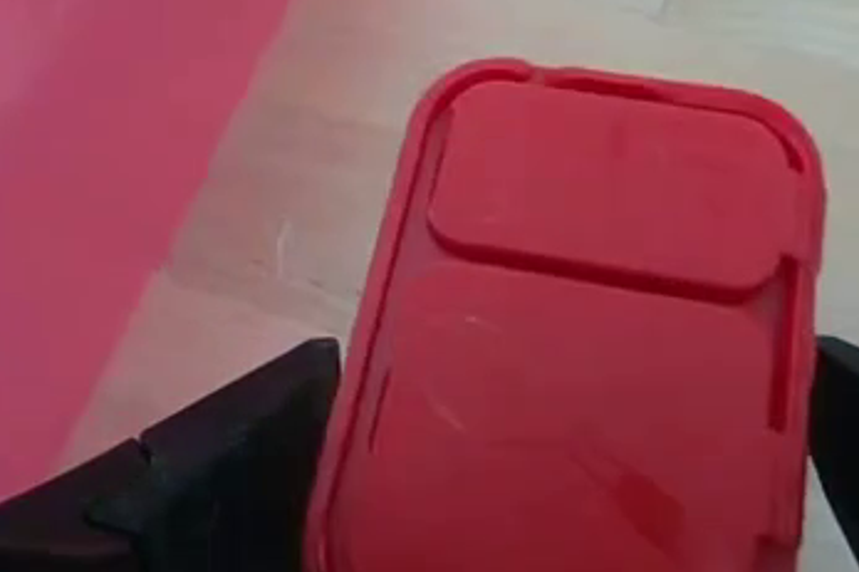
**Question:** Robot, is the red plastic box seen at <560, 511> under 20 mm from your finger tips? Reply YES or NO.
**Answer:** NO

